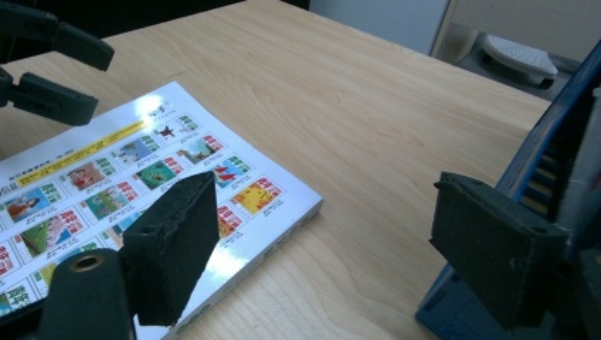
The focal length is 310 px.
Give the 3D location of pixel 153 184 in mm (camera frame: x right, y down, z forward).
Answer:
(-103, 11, 216)

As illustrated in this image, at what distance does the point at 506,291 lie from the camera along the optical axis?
2.71 inches

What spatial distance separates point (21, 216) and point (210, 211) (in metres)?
0.181

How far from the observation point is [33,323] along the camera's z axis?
0.055 meters

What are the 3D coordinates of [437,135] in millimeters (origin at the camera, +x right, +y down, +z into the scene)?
(136, -34, 303)

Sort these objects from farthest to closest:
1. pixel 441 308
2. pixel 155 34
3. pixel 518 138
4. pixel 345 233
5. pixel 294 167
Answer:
pixel 155 34
pixel 518 138
pixel 294 167
pixel 345 233
pixel 441 308

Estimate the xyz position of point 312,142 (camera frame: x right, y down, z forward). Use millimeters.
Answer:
(12, -25, 285)

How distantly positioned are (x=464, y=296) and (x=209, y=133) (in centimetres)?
21.0

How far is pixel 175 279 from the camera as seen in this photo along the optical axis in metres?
0.068

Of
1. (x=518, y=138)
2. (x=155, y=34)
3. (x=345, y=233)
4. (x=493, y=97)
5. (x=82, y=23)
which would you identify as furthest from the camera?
(x=82, y=23)

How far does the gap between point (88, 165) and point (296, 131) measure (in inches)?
6.74

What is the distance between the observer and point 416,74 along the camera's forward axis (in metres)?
0.390

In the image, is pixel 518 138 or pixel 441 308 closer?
pixel 441 308

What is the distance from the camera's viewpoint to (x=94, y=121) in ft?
0.820

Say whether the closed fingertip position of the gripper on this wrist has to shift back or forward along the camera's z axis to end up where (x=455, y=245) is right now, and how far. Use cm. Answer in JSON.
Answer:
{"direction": "back", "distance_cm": 2.6}

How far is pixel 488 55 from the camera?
1.752 metres

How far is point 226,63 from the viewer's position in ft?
1.255

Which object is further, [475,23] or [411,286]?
[475,23]

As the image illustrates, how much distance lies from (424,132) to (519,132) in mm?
103

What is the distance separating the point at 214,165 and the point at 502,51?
1.852 meters

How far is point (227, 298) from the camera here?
0.597 feet

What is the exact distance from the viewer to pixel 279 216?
204 millimetres

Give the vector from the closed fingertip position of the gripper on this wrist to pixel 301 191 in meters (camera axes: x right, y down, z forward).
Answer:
(-0.008, 0.009, 0.107)

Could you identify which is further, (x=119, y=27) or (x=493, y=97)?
(x=119, y=27)

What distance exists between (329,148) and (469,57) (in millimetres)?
1851

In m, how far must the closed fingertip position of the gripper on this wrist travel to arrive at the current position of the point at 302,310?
0.101

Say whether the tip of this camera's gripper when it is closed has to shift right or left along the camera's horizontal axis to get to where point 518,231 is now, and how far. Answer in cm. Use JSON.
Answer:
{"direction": "right", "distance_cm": 3.7}
